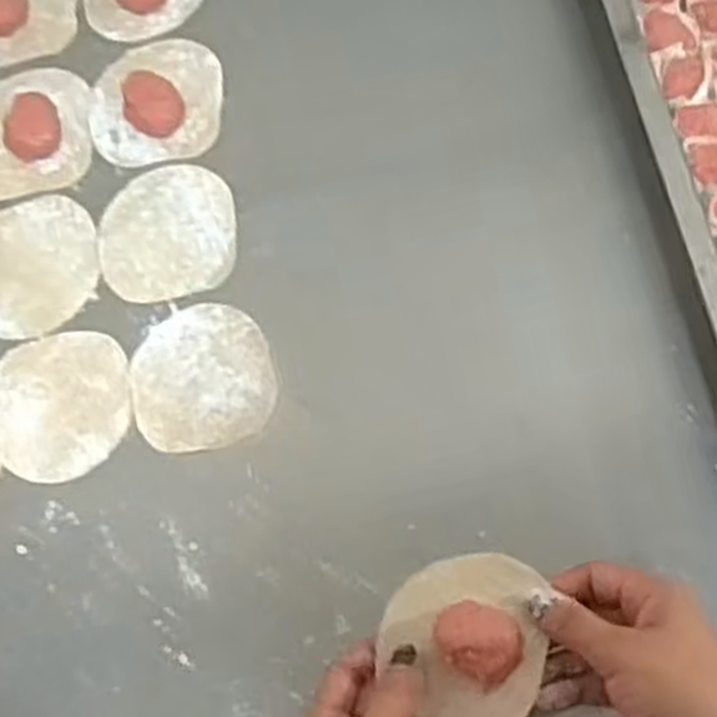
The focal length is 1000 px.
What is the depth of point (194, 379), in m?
0.55
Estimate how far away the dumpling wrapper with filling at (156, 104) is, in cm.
60.5
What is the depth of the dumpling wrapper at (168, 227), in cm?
58.5
